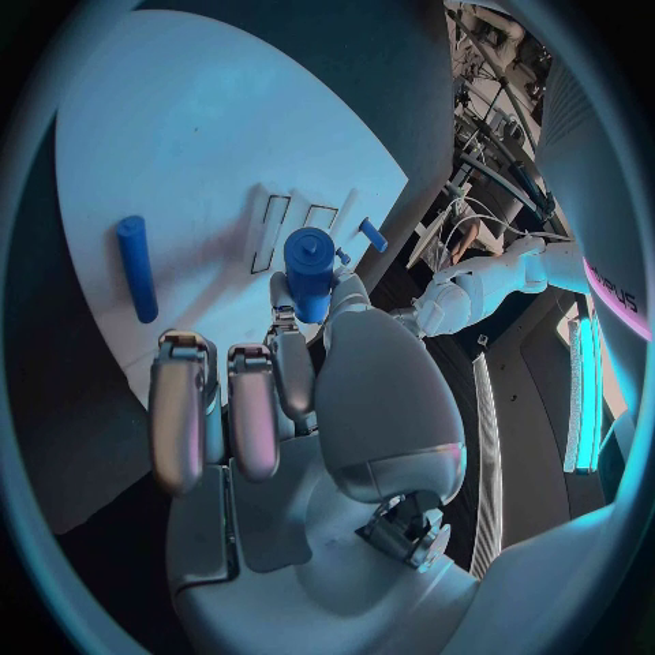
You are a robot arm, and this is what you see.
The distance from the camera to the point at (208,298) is 5.1 inches.
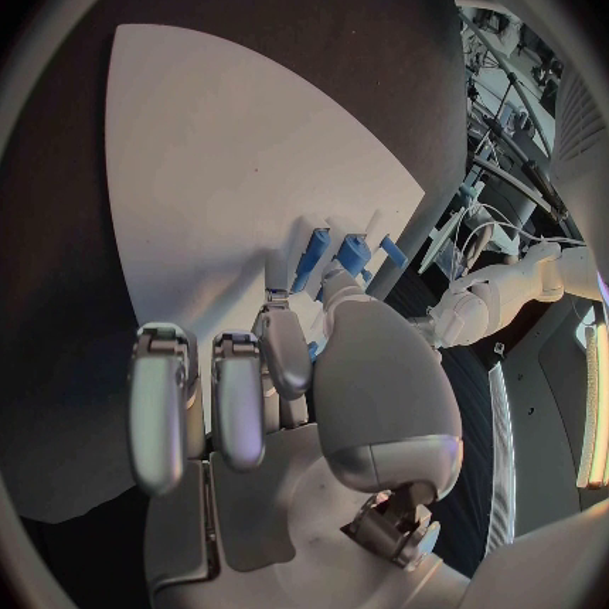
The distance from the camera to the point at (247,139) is 2.8 inches.
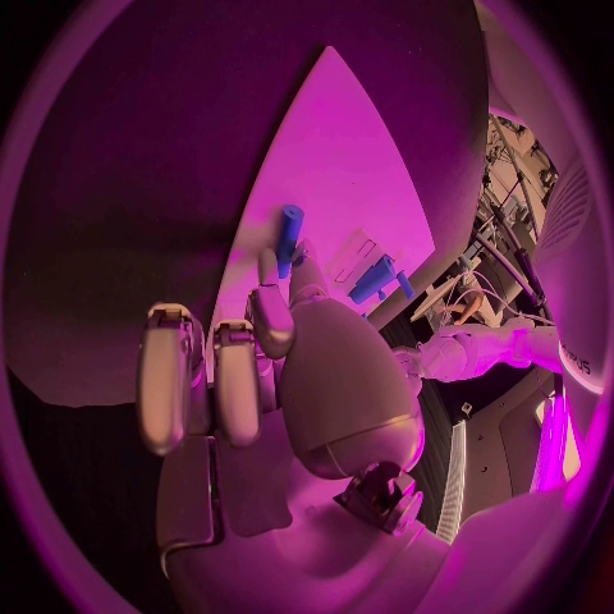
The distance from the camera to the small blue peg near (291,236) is 4.5 inches.
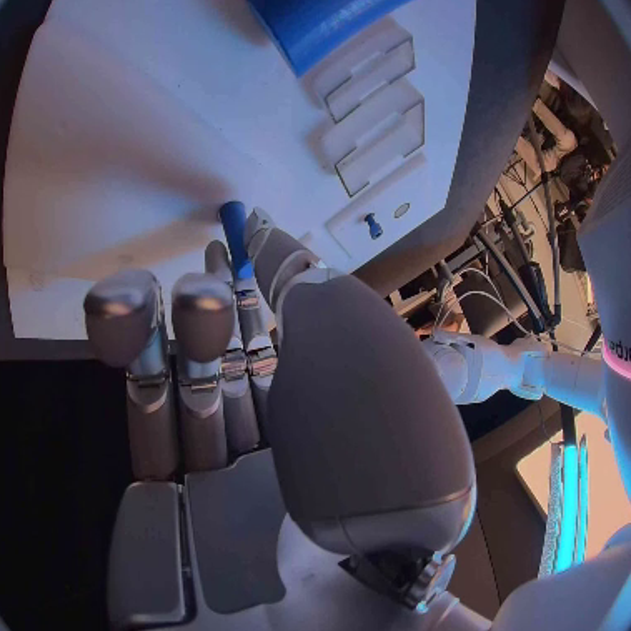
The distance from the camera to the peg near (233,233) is 4.7 inches.
